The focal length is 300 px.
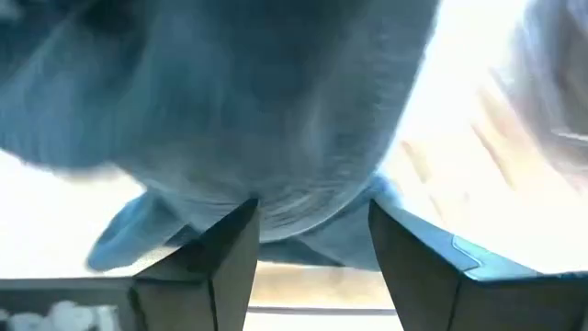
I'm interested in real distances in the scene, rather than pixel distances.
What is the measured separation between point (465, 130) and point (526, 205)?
0.055 meters

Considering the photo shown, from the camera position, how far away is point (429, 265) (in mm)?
69

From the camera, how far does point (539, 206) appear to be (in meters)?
0.167

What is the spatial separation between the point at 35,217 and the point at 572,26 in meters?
0.424

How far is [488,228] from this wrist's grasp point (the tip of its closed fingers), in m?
0.120

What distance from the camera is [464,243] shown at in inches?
2.79

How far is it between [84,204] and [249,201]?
21.3 cm

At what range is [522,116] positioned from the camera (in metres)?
0.182

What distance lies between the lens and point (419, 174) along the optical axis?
18.7 centimetres

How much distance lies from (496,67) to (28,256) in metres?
0.380

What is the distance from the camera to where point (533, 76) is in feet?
0.607

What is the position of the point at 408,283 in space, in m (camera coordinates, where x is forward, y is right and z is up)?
(0.079, 0.031, -0.031)

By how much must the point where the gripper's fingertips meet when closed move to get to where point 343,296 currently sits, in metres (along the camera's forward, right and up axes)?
(0.070, 0.019, -0.060)

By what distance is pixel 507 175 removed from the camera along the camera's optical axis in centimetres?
17.5

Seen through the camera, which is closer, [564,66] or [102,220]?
[564,66]

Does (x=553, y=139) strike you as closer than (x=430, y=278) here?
No

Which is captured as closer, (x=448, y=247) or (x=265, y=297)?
(x=448, y=247)

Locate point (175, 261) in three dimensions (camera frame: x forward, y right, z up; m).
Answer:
(0.062, -0.025, -0.020)

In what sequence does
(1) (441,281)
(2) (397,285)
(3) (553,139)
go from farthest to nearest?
(3) (553,139) > (2) (397,285) > (1) (441,281)

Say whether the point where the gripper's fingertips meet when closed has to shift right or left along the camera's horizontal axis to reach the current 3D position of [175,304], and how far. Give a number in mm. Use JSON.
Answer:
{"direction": "left", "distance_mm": 28}

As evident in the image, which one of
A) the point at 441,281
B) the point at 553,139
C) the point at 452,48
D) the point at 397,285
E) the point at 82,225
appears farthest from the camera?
the point at 82,225

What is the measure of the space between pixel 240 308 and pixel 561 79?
0.226 meters

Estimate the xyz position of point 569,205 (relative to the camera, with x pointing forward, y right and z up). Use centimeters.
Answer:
(16.4, 15.3, -2.2)

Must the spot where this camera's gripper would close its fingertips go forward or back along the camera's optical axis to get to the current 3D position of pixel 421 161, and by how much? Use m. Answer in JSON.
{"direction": "forward", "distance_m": 0.080}

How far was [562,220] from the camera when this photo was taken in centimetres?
16.3

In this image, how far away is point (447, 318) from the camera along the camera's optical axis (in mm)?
64

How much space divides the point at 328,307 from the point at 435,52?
7.30 inches
